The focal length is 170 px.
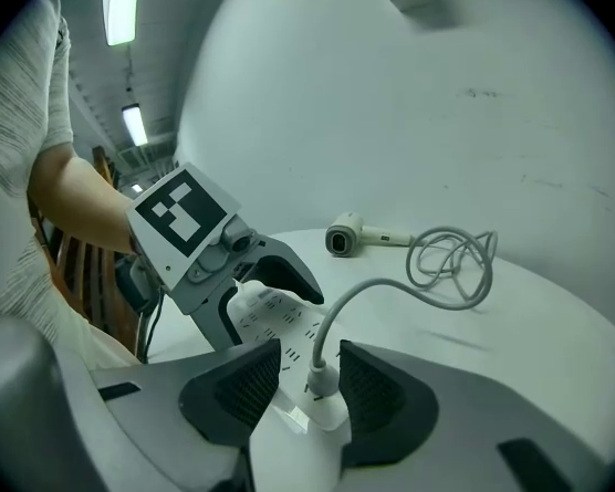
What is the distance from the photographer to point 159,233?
0.294 ft

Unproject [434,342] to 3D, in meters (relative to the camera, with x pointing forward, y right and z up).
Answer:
(0.143, 0.143, -0.107)

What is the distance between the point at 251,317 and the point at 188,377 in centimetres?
17.1

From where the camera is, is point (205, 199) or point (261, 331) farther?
point (261, 331)

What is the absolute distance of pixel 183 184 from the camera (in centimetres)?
10.5

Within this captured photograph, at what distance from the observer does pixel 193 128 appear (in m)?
1.198

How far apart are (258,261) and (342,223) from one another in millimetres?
223

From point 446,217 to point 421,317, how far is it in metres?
0.245

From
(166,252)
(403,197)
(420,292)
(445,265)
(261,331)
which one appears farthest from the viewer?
(403,197)

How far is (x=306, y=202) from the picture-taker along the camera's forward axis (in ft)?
1.944

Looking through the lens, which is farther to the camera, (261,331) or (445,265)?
(445,265)

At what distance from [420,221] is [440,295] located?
0.201 m

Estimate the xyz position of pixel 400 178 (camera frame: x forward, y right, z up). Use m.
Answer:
(0.337, 0.211, 0.155)

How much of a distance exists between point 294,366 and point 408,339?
5.13 inches

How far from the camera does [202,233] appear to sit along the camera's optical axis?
111 mm

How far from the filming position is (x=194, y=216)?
0.109 meters

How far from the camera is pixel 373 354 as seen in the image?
0.227 feet

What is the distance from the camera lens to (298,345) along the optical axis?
6.17 inches

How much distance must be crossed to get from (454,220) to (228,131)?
107.2cm

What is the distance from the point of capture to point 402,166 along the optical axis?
324mm

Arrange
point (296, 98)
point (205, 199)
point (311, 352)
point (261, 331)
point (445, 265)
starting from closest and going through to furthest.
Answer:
point (205, 199) < point (311, 352) < point (261, 331) < point (445, 265) < point (296, 98)

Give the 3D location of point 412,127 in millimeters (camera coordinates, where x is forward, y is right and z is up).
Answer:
(271, 213, 246)

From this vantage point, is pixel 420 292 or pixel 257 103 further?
pixel 257 103
